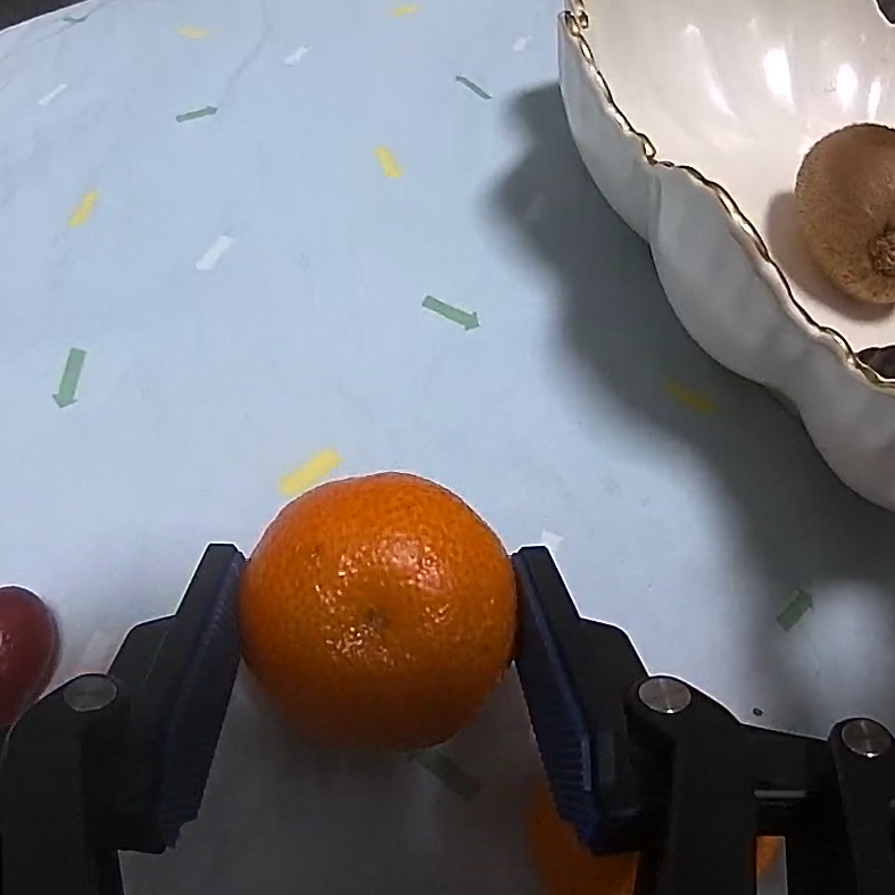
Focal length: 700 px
### Could a parallel gripper set to 5.6 cm close around the bright orange mandarin at pixel (374,595)?
yes

### Distance of the kiwi at pixel (873,199) from the lens? Report lengths in centimetres. No need to be exact.
16 cm

